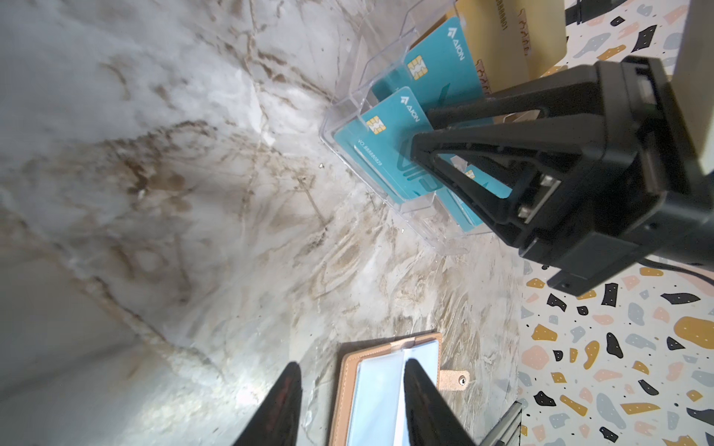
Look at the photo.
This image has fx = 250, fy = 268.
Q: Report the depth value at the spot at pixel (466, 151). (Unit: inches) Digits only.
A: 5.2
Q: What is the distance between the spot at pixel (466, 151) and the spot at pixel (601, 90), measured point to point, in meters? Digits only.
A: 0.059
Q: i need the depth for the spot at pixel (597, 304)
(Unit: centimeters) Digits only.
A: 60.8
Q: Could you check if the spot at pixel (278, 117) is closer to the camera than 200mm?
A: Yep
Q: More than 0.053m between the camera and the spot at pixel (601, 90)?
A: Yep
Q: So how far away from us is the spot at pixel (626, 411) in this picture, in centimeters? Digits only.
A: 55.4
